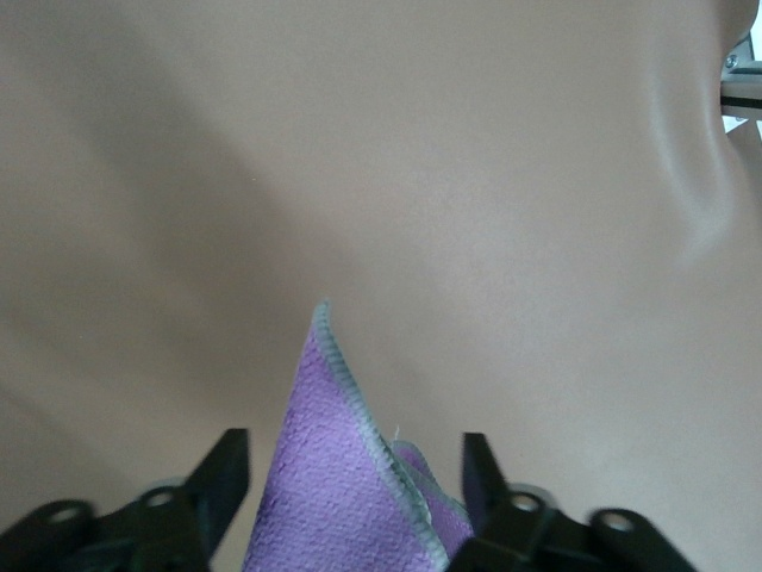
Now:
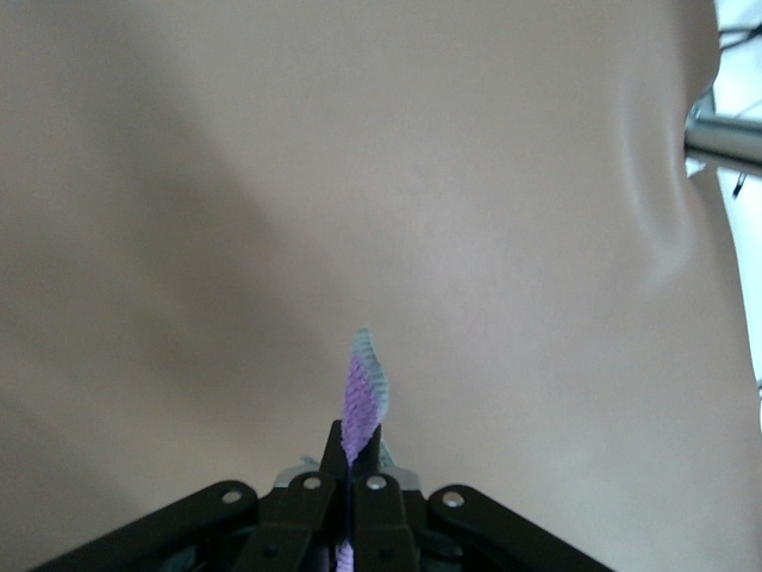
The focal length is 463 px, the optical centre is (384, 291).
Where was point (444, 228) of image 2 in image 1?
[462, 203]
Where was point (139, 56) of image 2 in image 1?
[135, 36]
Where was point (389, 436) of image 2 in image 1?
[414, 428]
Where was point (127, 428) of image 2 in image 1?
[148, 426]
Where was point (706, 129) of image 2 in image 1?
[745, 78]
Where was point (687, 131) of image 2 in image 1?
[723, 83]
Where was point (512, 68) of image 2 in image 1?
[527, 25]
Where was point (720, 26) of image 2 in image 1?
out of view
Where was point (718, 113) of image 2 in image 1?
[757, 60]
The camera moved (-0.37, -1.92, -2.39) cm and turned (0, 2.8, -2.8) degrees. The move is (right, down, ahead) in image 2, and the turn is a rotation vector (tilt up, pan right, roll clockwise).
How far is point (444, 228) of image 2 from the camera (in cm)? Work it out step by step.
Same point in image 1: (462, 203)
Lens distortion: small
Without the rotation = (462, 203) rotated by (0, -2.8, 2.8) degrees = (443, 207)
Disparity in y = 207 - 228 = -21 px
Pixels from centre = 207 - 291 = -84 px
Depth = (focal length * move down - pixels from centre * move ahead) / disparity = (463 * (-1.92) - (-84) * (-2.39)) / (-21) = (-888.96 - 200.76) / (-21) = -1089.72 / (-21) = 51.9 cm
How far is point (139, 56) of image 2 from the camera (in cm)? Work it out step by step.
Same point in image 1: (135, 36)
Lens distortion: small
Without the rotation = (135, 36) rotated by (0, -2.8, 2.8) degrees = (118, 16)
Disparity in y = 16 - 56 = -40 px
Pixels from centre = 16 - 291 = -275 px
Depth = (focal length * move down - pixels from centre * move ahead) / disparity = (463 * (-1.92) - (-275) * (-2.39)) / (-40) = (-888.96 - 657.25) / (-40) = -1546.21 / (-40) = 38.7 cm
